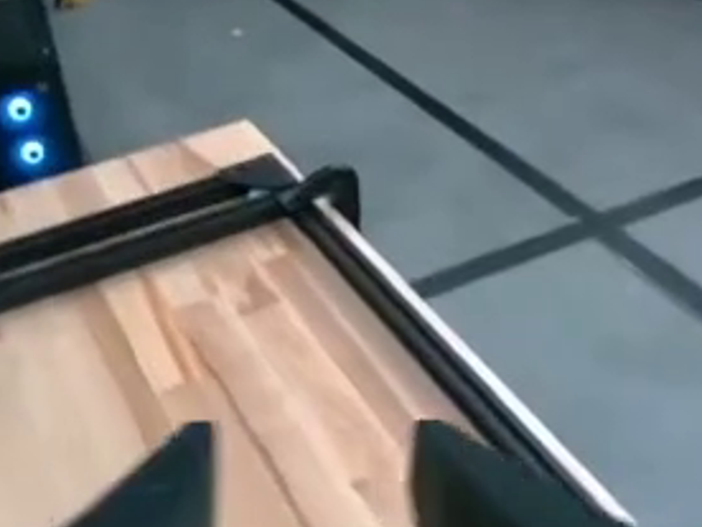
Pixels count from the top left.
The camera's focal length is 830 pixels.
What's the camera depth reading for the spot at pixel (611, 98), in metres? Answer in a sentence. The spot at pixel (611, 98) sits 2.72 m from the camera.
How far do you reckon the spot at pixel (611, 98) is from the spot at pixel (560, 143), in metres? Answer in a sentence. The real-world distance between the spot at pixel (611, 98) and the spot at pixel (560, 143) is approximately 0.34 m.
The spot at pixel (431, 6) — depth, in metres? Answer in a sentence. From where the picture was taken, the spot at pixel (431, 6) is about 3.33 m away.
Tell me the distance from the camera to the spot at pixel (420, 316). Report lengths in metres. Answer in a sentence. The spot at pixel (420, 316) is at a depth of 0.64 m.
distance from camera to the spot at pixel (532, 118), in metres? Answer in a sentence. The camera sees the spot at pixel (532, 118) at a depth of 2.63 m.
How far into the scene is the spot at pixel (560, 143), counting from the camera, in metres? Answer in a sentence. The distance from the camera to the spot at pixel (560, 143) comes out to 2.51 m.
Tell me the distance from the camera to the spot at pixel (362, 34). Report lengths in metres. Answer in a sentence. The distance from the camera to the spot at pixel (362, 34) is 3.14 m.
